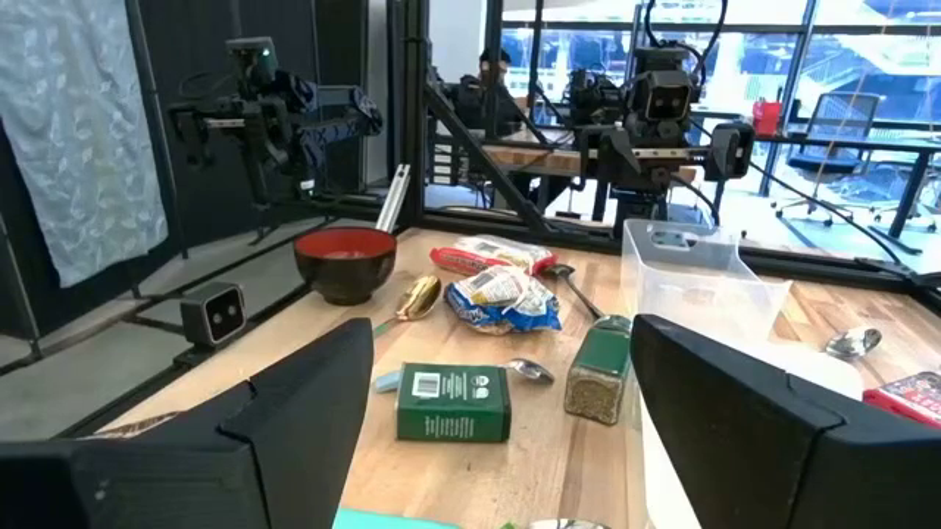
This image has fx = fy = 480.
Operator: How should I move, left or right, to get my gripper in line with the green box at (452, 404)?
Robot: Left.
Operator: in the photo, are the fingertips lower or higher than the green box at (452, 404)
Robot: Higher.
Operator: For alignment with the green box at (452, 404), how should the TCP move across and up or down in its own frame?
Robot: 2.3 centimetres to the left, 15.6 centimetres down.
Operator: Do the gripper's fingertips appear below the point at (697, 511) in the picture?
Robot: No.
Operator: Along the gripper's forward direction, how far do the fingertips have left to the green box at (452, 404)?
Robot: Roughly 18.4 centimetres.
